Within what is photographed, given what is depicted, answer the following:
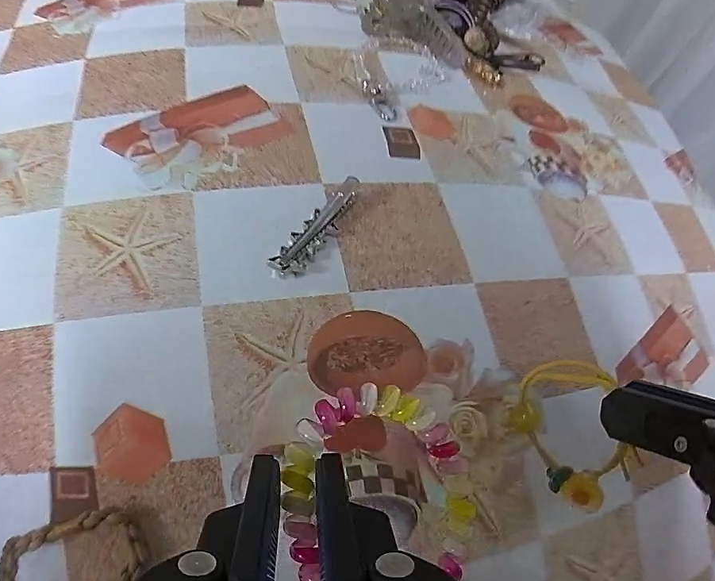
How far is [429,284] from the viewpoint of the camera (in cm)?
23.6

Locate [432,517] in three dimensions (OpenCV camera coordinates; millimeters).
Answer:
(32, 92, 183)

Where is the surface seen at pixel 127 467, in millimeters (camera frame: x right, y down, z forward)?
(-87, 66, 162)

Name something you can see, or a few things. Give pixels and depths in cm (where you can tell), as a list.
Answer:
- beaded bracelet [385, 476]
- checked tablecloth [135, 309]: 19.3 cm
- silver hair clip [316, 230]: 22.8 cm
- braided rope bracelet [71, 548]

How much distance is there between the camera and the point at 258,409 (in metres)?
0.187

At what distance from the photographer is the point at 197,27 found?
0.293m

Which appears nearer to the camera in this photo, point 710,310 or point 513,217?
point 513,217

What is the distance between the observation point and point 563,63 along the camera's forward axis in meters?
0.399

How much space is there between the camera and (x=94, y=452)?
0.529 feet

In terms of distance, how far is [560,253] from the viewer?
0.273 metres

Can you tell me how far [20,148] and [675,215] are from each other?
0.461 meters

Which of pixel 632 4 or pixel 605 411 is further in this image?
pixel 632 4

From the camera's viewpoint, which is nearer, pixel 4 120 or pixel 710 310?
pixel 4 120

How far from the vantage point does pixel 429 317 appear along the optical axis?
0.227 metres

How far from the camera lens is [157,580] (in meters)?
0.065

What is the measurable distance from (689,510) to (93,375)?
32.2 cm

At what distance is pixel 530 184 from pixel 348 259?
142mm

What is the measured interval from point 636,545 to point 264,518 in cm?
21.8
